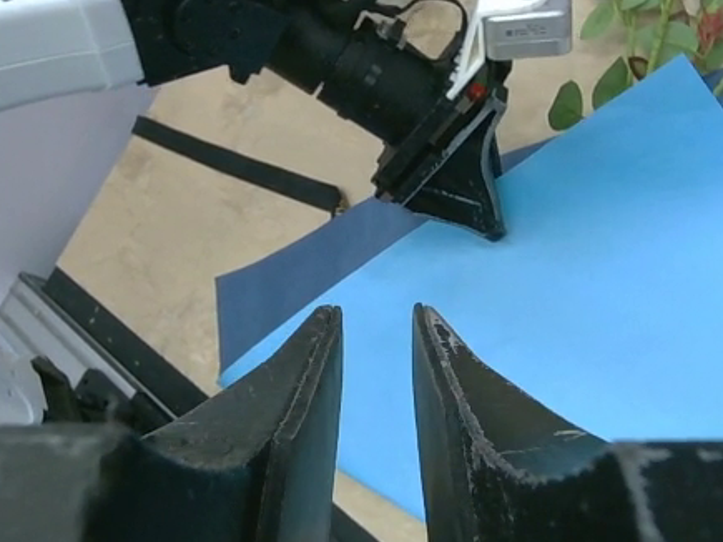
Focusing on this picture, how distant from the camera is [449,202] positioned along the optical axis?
1.398 feet

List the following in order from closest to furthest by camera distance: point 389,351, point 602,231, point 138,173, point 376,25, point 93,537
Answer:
point 93,537, point 376,25, point 602,231, point 389,351, point 138,173

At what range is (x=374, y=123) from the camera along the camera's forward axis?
38.0 cm

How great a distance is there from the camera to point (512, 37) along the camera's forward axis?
31.9cm

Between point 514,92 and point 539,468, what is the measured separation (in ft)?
1.759

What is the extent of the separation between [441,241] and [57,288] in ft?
1.598

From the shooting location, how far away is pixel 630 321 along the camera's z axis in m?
0.422

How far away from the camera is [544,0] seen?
1.004 ft

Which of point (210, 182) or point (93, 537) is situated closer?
point (93, 537)

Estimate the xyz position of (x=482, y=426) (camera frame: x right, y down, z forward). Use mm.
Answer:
(15, 19, 79)

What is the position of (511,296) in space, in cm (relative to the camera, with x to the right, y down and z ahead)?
(10.6, 1.8, 46.2)

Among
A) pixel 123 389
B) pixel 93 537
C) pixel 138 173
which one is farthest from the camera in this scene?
pixel 138 173

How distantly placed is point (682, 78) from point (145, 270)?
531 mm

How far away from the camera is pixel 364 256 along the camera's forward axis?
546 mm

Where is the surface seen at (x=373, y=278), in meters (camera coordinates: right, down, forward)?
(0.010, 0.006, 0.530)

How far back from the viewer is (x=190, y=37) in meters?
0.313

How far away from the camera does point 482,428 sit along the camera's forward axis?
0.078m

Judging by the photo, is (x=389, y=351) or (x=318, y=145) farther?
(x=318, y=145)

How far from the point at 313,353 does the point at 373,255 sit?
1.422 feet

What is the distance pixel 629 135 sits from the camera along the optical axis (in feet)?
1.427

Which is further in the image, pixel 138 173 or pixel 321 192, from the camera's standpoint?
pixel 138 173

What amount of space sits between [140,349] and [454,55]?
1.467 ft

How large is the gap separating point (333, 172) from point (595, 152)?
0.816 feet
